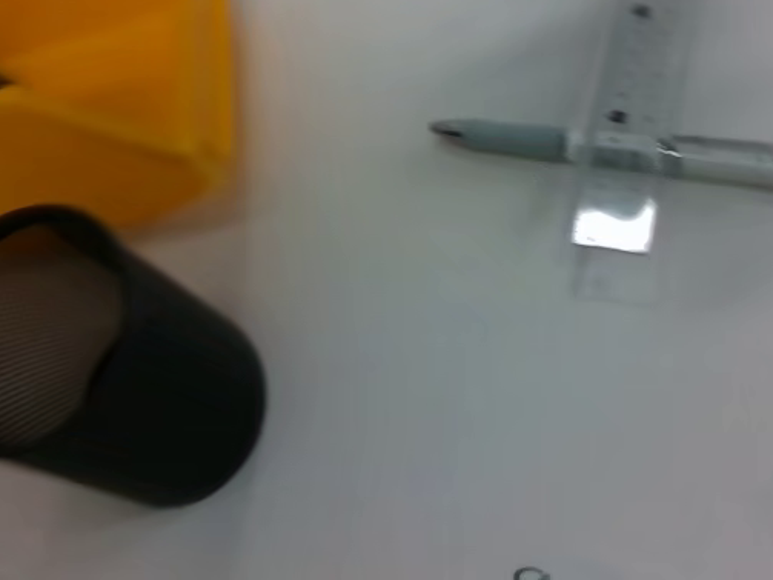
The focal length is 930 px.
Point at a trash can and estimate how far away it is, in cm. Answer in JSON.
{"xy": [69, 136], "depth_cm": 33.5}
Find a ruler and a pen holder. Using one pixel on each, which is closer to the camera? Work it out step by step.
Ruler: at (644, 26), depth ≈ 36.3 cm
Pen holder: at (146, 413), depth ≈ 29.7 cm
Compare the depths: 29.7 < 36.3
Answer: pen holder
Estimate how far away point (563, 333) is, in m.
0.331
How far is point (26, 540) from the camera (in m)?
0.377
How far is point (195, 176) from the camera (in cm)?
36.5
